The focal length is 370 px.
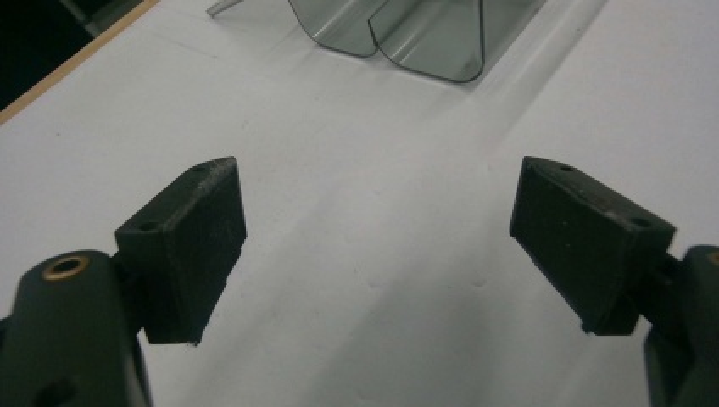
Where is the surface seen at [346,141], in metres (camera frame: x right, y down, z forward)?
(-0.006, -0.030, 0.176)

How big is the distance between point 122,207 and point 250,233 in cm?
9.0

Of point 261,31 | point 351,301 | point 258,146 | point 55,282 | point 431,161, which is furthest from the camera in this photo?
point 261,31

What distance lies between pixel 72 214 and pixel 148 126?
0.227 ft

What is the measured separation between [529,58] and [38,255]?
27.5 centimetres

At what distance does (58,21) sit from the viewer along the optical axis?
49.17 inches

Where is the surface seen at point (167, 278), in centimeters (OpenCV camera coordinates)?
(-3.7, 1.4, 7.1)

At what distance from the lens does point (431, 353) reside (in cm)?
11.6

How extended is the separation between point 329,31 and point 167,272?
0.652 ft

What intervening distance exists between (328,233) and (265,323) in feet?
0.138

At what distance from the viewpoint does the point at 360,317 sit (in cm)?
12.9

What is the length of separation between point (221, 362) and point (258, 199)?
7.2cm

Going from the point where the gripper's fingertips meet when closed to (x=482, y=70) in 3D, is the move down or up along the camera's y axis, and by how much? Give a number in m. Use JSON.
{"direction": "up", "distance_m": 0.056}

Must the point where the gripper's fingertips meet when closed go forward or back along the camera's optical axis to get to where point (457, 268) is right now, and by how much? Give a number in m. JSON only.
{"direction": "forward", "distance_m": 0.020}

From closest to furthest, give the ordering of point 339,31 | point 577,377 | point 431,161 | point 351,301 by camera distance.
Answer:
1. point 577,377
2. point 351,301
3. point 431,161
4. point 339,31

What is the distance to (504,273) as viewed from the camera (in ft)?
0.401

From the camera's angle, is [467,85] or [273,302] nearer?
[273,302]

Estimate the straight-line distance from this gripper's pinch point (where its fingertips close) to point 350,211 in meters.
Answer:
0.048

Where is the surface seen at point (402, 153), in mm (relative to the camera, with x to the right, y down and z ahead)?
(19, -22, 162)

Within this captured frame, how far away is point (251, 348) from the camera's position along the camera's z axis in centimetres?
13.6

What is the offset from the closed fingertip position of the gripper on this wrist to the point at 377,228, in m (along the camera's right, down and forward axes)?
(0.002, 0.014, 0.038)

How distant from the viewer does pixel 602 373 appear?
10.0 centimetres

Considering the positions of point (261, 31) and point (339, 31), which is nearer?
point (339, 31)

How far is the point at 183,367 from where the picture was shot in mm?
140

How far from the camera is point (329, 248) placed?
0.485 feet

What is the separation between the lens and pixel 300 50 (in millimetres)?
230

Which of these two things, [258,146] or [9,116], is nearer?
[258,146]
